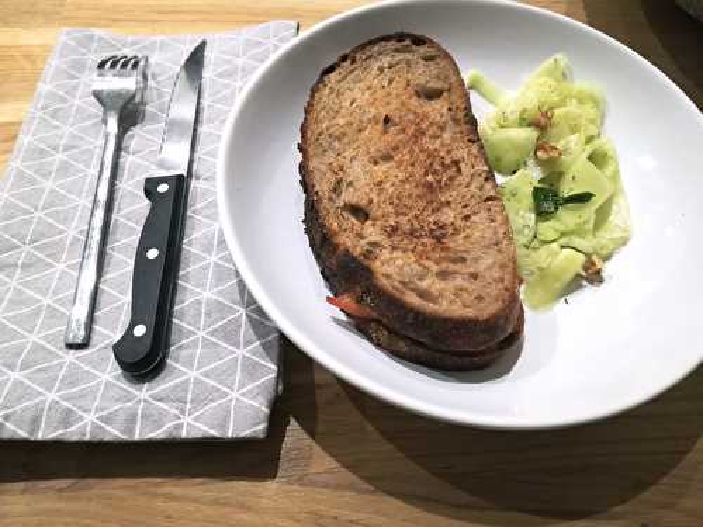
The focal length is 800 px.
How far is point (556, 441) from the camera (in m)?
0.395
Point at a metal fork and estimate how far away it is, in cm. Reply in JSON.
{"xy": [115, 120], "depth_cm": 49.1}
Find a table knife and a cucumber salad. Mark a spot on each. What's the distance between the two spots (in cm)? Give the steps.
Table knife: pixel (163, 229), depth ≈ 43.1 cm
Cucumber salad: pixel (554, 179), depth ≈ 46.5 cm
Difference in the image plane ≈ 22.0 cm
Depth difference = 46.5 − 43.1 = 3.4 cm
Straight-line distance = √(difference in the image plane² + depth difference²) = √(22.0² + 3.4²) = 22.3 cm
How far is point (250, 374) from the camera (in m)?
0.402
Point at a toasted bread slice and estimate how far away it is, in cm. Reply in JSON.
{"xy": [407, 197], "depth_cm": 43.2}
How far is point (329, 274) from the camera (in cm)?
41.6
